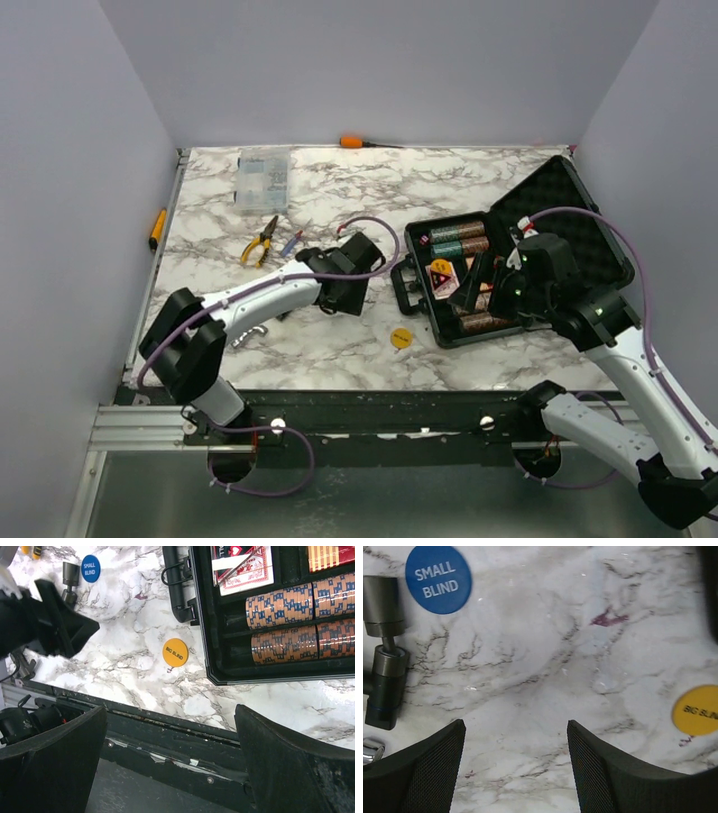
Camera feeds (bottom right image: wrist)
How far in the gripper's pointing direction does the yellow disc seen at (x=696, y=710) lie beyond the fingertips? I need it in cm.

Something like 3.6 cm.

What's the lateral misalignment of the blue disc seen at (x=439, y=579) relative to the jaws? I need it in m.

Just about 0.058 m to the left.

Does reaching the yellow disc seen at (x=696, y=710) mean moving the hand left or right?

Right, no doubt.

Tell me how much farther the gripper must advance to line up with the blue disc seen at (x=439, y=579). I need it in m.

Something like 0.096 m.

